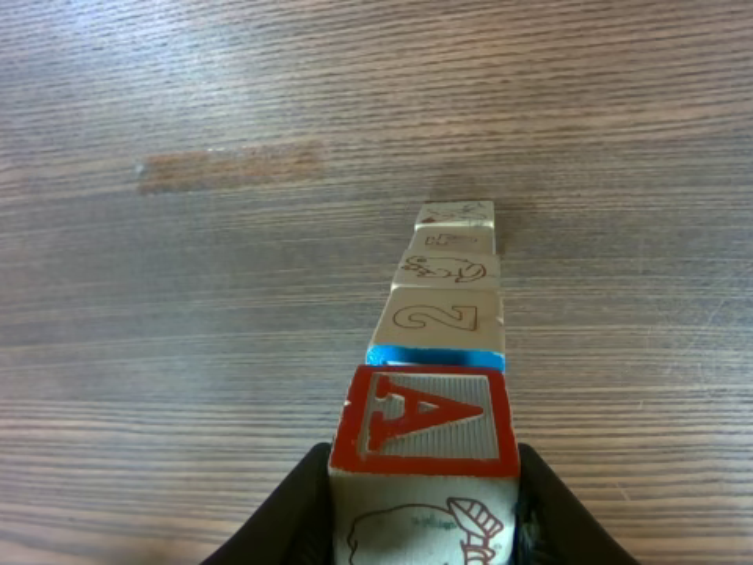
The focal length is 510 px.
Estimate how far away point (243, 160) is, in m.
0.224
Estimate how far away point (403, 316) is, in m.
0.125
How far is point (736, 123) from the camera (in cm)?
19.4
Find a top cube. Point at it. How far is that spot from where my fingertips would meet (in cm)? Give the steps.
Where the fingertips would meet: at (423, 468), depth ≈ 9.5 cm
Top cube: at (469, 212), depth ≈ 20.4 cm
Forward = object depth − fingertip depth = 20.4 − 9.5 = 10.9 cm
Right of the fingertips ≈ 1.8 cm
Down from the fingertips ≈ -6.2 cm
Total distance = √(forward² + right² + down²) = √(10.9² + 1.8² + (-6.2)²) = 12.7 cm
